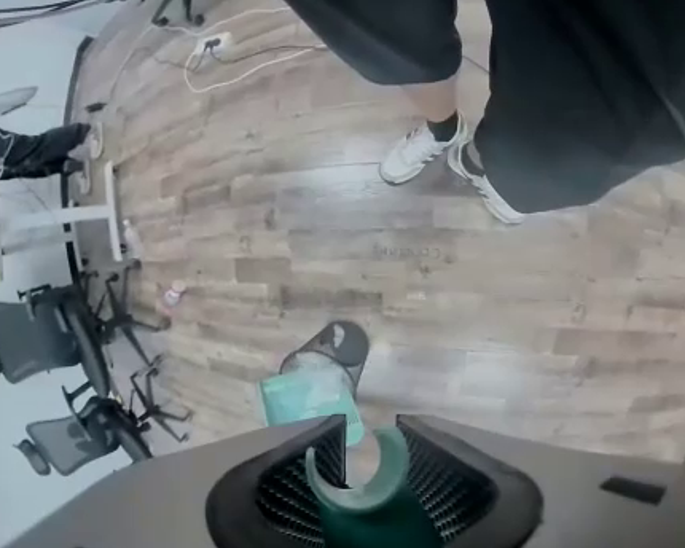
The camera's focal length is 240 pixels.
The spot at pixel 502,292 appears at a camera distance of 64.7 cm.
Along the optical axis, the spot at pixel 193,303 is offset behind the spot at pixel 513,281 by 45.7 cm.
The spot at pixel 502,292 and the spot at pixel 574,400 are 57.3 cm apart.
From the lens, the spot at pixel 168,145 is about 97.3 cm away.
